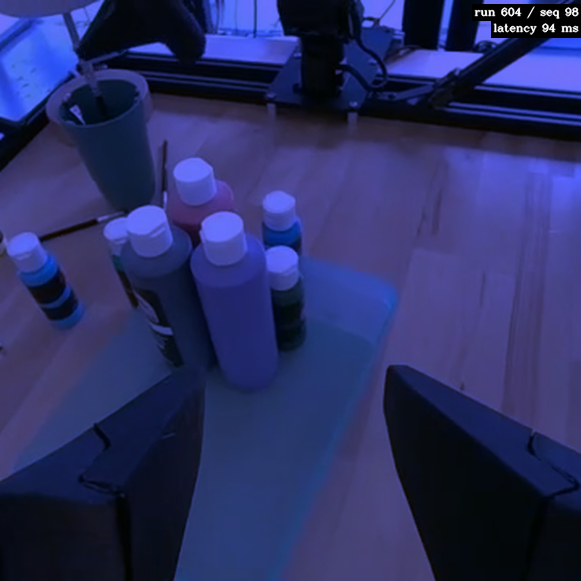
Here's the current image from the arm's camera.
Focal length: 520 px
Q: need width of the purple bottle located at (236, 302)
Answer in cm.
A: 4.6 centimetres
